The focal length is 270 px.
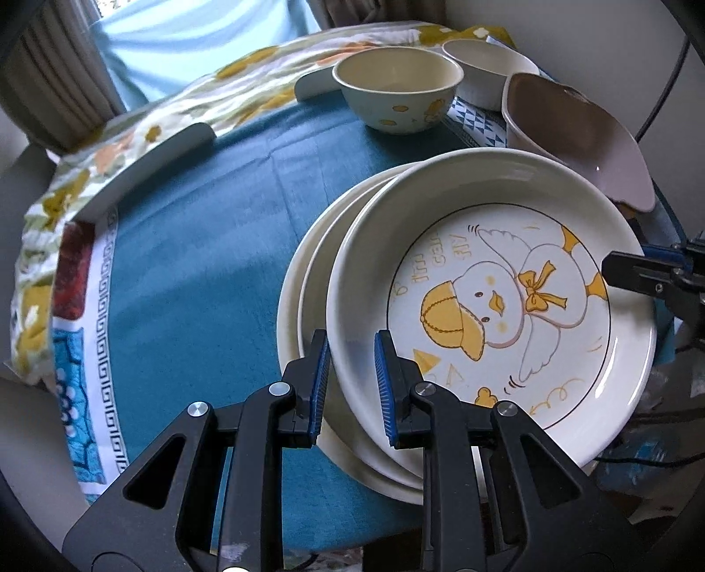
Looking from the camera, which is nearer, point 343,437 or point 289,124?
point 343,437

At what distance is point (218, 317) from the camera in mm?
175

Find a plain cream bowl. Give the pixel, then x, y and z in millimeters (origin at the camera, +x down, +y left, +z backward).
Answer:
(485,65), at (-247, -159, -225)

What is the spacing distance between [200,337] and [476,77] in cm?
33.0

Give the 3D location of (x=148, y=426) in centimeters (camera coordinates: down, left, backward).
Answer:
(12.3, 16.2, -14.2)

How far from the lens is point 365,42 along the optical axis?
680 mm

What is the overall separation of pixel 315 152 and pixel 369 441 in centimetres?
22.8

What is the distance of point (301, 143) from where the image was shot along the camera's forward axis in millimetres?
239

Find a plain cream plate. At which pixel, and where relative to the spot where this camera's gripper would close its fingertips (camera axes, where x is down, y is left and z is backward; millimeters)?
[304,308], offset (-17, 22, 6)

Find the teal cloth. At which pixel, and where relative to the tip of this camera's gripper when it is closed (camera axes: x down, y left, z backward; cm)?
(198,242), offset (-5.9, 13.2, -7.6)

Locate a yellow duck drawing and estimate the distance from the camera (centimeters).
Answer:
(507, 299), 12.4 centimeters

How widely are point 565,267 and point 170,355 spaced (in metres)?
0.274

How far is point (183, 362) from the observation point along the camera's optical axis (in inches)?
6.42

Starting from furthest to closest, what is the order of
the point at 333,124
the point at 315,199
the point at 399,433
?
the point at 333,124, the point at 315,199, the point at 399,433

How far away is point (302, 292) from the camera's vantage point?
127mm

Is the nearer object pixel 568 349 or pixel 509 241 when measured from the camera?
pixel 568 349

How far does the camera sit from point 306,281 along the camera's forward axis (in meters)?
0.129

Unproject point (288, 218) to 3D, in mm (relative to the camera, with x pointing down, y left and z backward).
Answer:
(-40, 50, -203)

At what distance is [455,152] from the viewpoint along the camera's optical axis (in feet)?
0.452

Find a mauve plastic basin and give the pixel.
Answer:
[573,132]

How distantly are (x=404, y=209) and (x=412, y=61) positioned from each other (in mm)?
190

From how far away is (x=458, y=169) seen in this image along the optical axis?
141 millimetres

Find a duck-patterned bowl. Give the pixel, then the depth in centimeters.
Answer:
[397,87], 22.7 centimeters
